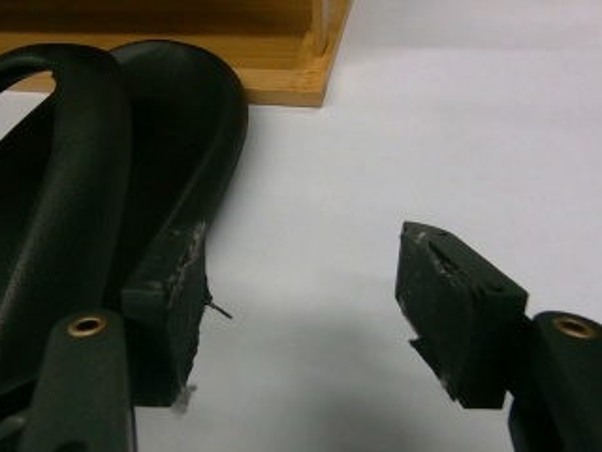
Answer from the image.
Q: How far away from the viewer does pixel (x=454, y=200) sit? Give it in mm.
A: 174 millimeters.
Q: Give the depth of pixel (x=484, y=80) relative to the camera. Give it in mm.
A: 225 millimeters.
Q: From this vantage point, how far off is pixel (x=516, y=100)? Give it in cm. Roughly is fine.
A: 21 centimeters.
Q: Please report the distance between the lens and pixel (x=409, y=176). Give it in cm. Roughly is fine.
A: 18 centimeters.
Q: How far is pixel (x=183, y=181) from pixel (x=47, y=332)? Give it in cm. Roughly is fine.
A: 7 centimeters.
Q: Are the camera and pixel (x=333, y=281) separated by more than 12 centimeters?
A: Yes.
